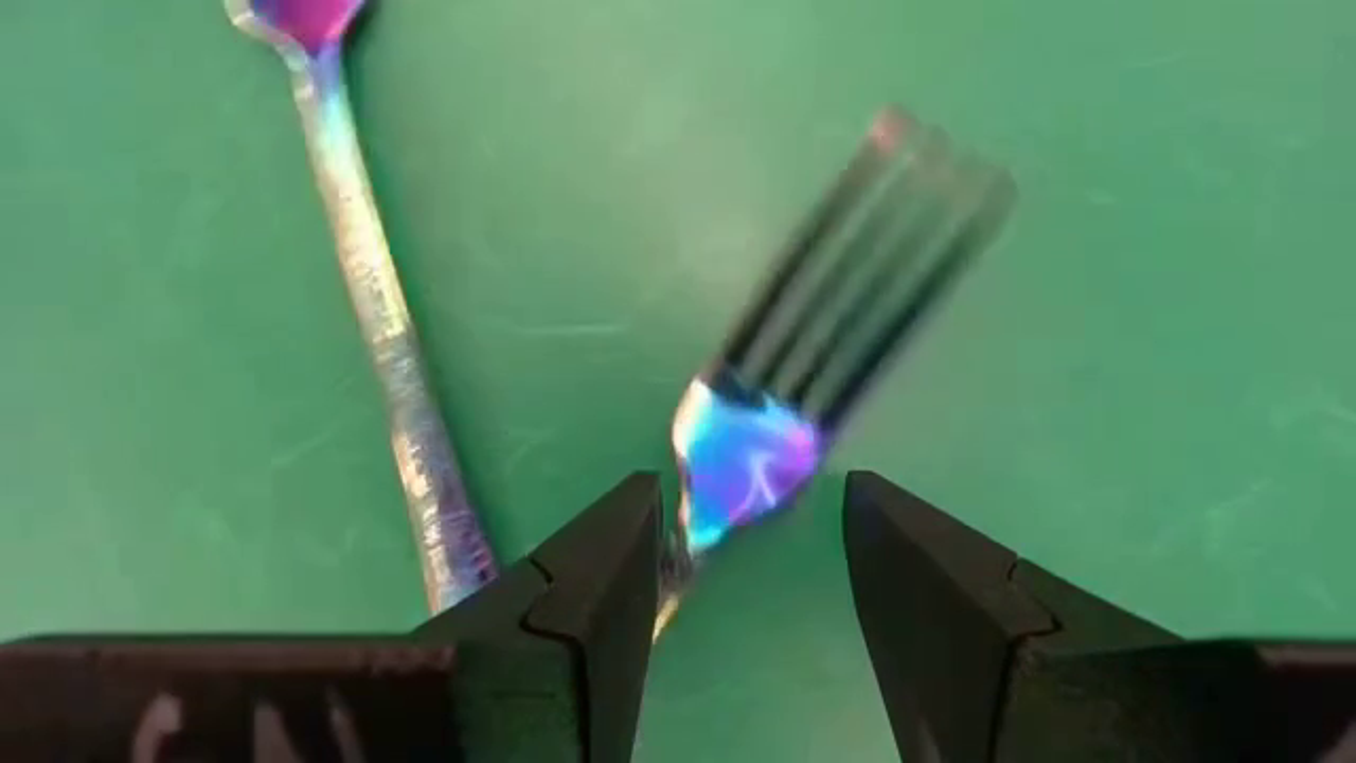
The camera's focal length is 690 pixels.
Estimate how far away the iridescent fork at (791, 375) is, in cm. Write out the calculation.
Actual size: about 2.5 cm
Opposite edges: (732, 334), (846, 414)
Size in pixels = sqrt((846 - 732)^2 + (414 - 334)^2) = 139 px
Depth = focal length * actual size / size in pixels = 690 * 2.5 / 139 = 12.4 cm
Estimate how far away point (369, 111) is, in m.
0.126
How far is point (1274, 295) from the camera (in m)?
0.128
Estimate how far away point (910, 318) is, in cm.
12.7
